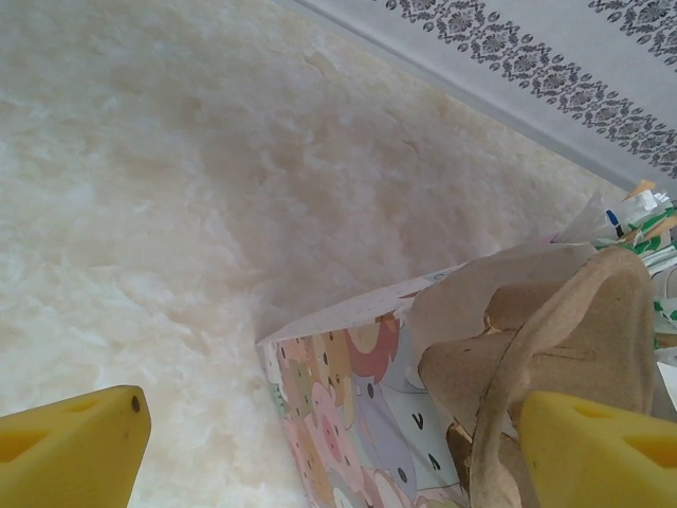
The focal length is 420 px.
Input: Please report the distance between the lens and point (360, 82).
Output: 53.3 cm, roughly.
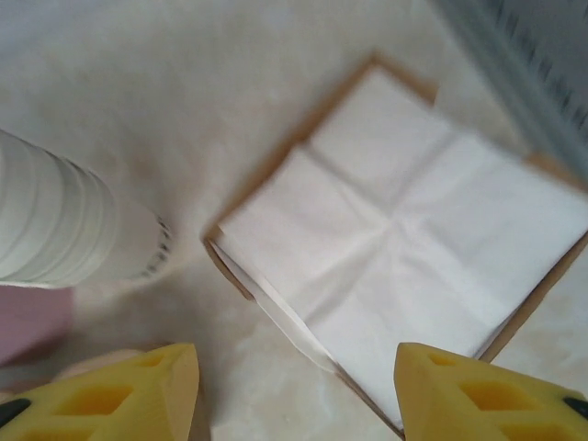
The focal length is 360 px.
Input: Please report the distance between the lens and point (192, 392).
Output: 9.0 cm, roughly.
